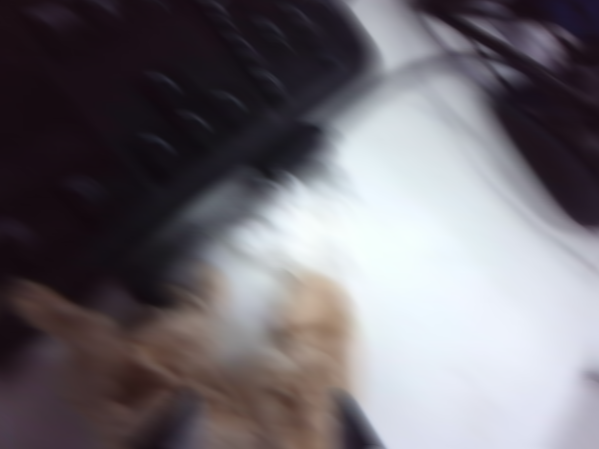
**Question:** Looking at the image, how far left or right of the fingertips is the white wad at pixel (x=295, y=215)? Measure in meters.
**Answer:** 0.004 right

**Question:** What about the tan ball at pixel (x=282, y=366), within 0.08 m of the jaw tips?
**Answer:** yes

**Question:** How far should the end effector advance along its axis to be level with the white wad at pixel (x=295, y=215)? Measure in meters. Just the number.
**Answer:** 0.086

